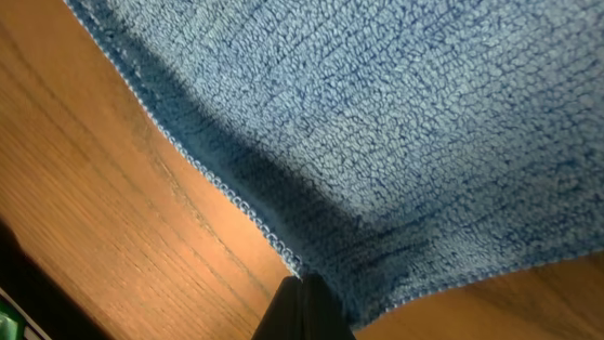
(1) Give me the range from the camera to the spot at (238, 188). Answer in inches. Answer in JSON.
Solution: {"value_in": 4.8}
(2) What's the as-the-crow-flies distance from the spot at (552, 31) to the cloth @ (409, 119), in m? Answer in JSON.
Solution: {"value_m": 0.035}
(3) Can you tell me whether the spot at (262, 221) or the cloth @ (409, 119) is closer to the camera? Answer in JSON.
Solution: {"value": "cloth @ (409, 119)"}
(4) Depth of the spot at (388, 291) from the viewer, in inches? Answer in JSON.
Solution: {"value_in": 4.4}
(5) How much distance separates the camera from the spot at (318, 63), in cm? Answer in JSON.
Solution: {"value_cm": 9.7}
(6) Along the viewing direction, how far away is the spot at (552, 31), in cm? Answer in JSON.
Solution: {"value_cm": 7.4}
